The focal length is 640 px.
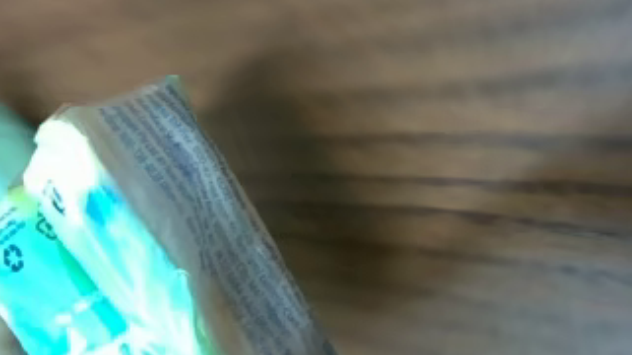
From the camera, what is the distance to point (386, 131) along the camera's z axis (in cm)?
11.7

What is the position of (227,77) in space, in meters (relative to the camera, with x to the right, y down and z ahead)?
(-0.019, -0.021, 0.137)

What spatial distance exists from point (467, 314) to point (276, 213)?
0.150 ft

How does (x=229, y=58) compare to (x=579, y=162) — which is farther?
(x=229, y=58)

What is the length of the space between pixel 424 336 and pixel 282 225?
0.038 metres

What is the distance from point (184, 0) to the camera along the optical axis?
137 millimetres

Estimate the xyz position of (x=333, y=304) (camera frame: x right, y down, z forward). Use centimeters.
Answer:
(0.4, 2.8, 13.9)

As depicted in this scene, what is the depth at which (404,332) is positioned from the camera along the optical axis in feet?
0.427

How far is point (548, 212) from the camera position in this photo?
0.104m

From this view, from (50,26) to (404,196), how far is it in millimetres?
109

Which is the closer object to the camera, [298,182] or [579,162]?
[579,162]

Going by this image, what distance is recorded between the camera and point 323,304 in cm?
14.1

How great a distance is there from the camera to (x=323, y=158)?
5.05 inches

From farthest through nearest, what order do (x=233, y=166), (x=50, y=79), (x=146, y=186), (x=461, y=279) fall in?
(x=50, y=79), (x=233, y=166), (x=461, y=279), (x=146, y=186)

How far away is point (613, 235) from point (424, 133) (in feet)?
0.112

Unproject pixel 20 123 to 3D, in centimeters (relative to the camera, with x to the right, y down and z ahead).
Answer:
(-8.8, -1.6, 18.7)

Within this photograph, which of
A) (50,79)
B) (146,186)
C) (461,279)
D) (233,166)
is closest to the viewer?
(146,186)

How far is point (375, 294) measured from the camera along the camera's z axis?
0.431ft

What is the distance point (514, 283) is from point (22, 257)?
83mm

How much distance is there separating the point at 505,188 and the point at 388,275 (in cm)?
3.2

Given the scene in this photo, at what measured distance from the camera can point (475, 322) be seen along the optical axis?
0.391 feet

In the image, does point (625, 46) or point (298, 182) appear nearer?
point (625, 46)

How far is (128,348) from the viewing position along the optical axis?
0.311ft
